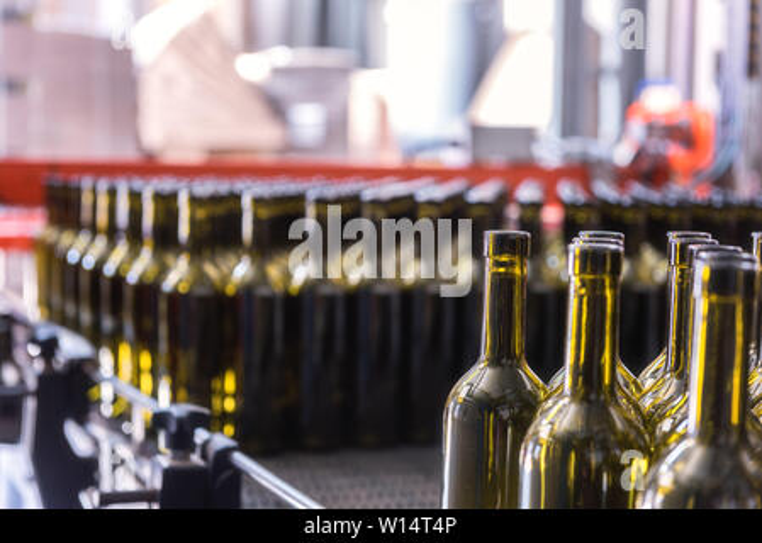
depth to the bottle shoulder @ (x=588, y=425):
1.072 m
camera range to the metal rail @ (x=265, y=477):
1.222 m
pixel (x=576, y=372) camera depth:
1.060 m
